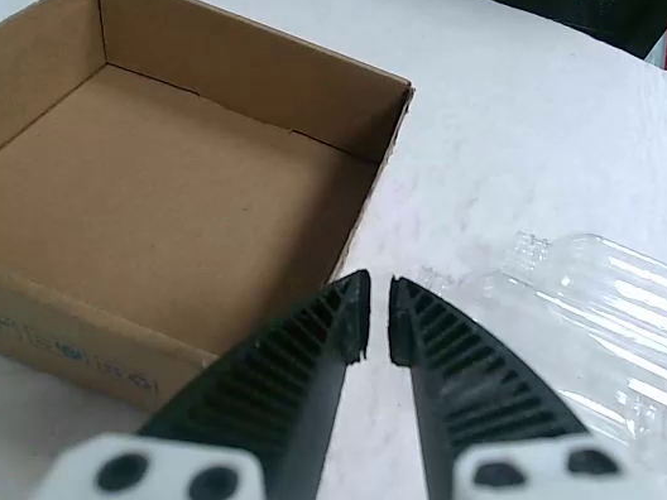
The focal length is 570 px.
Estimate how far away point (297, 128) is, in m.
0.306
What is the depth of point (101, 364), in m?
0.180
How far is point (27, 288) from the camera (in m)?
0.160
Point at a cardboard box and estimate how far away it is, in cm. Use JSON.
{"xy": [185, 153], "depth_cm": 28.3}
